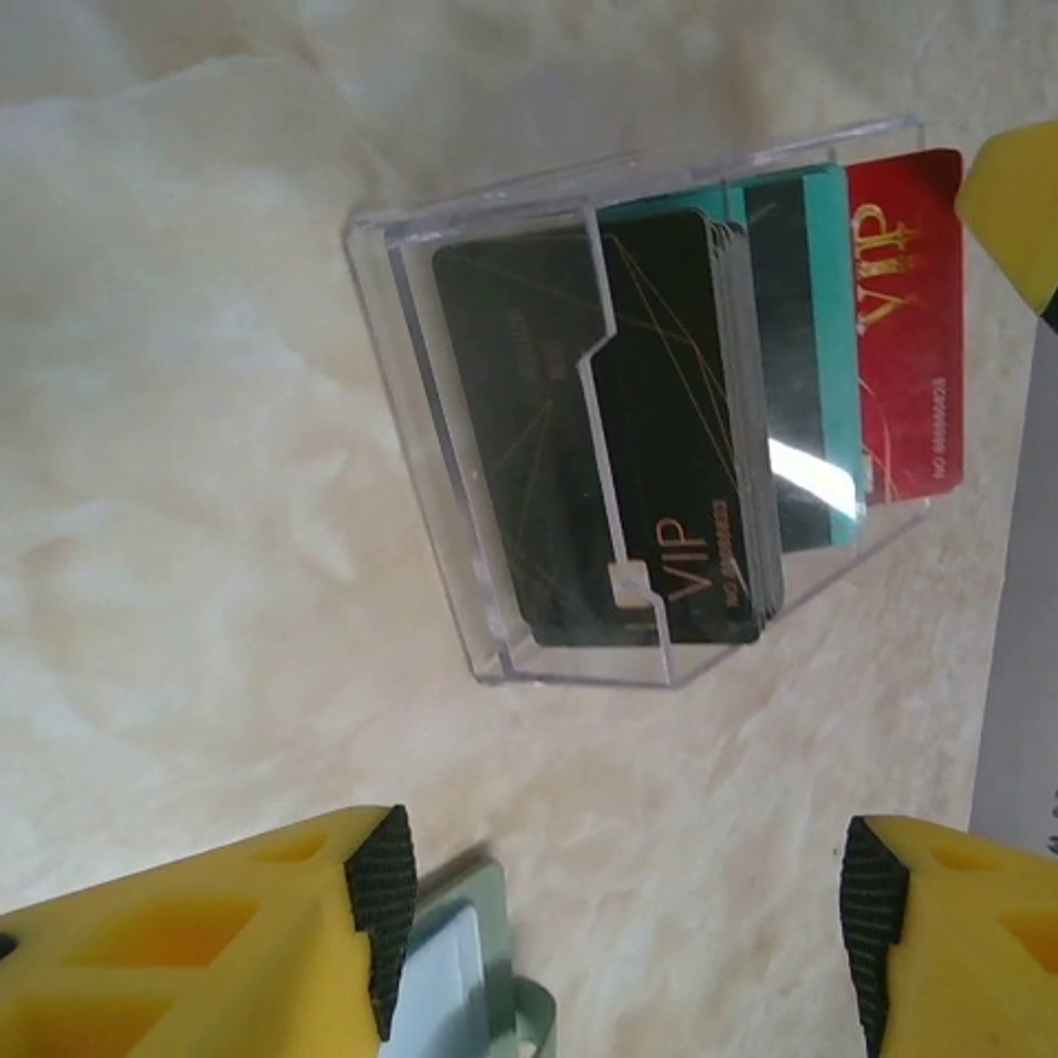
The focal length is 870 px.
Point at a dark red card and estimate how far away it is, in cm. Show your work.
Pixel: (909, 243)
Edges: (904, 156), (924, 495)
Span in the image = √((924 - 904)² + (495 - 156)²) = 340 px
Physical span ≈ 8.4 cm
Depth = focal length × physical span / span in the image = 870 × 8.4 / 340 = 21.5 cm
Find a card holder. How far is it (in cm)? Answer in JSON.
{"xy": [596, 560], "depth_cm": 19.0}
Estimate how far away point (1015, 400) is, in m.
0.50
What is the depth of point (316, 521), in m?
0.17
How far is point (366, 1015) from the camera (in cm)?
8.0
